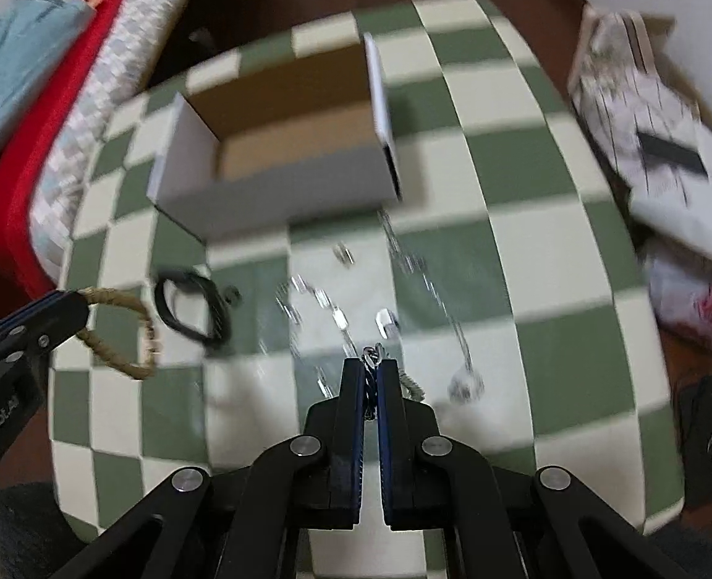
In this image, the depth of the point at (175, 390) is roughly 28 cm.
The point at (320, 265) appears at a camera distance of 28 cm.
Looking at the point at (248, 565) and the point at (563, 134), the camera sits closer to the point at (248, 565).
Taking depth into account, the point at (220, 273) and the point at (357, 191) are 13 cm apart.
